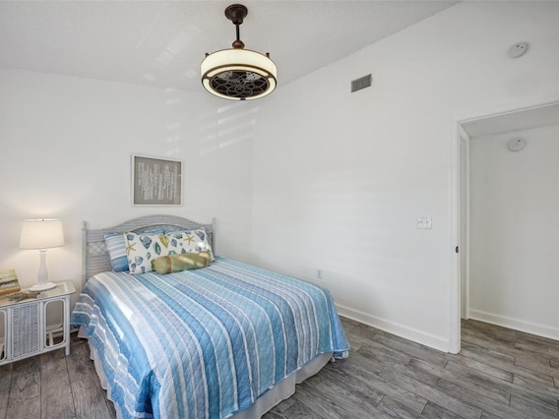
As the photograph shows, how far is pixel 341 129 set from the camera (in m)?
3.17

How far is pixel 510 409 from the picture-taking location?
172 cm

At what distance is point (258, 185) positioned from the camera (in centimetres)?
421

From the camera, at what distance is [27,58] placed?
2.39 meters

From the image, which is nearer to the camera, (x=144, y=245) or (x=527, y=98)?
(x=527, y=98)

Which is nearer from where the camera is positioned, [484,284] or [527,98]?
[527,98]

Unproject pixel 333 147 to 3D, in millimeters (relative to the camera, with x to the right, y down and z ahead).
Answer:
(635, -743, 3245)

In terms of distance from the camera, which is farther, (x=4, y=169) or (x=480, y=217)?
(x=480, y=217)

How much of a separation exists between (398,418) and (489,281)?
7.22 ft

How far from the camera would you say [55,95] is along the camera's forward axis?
2.69 m

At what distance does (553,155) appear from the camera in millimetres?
2663

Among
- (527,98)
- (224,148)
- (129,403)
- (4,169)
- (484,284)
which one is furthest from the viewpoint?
(224,148)

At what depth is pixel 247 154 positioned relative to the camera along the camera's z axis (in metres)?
4.23

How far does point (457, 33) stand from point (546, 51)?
0.66 m

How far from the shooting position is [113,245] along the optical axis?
2.82 meters

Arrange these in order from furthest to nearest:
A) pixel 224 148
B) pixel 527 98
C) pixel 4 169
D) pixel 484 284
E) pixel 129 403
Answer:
pixel 224 148 > pixel 484 284 > pixel 4 169 > pixel 527 98 > pixel 129 403

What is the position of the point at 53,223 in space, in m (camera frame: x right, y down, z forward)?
(-2.01, 0.13, 2.41)

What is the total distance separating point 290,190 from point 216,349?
8.42ft

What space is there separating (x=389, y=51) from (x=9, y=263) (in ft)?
13.6

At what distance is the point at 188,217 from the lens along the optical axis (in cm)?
361

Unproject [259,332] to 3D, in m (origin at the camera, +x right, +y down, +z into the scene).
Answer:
(-0.12, 0.74, 1.64)

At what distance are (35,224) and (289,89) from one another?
316 centimetres

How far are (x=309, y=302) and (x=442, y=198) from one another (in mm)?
1507
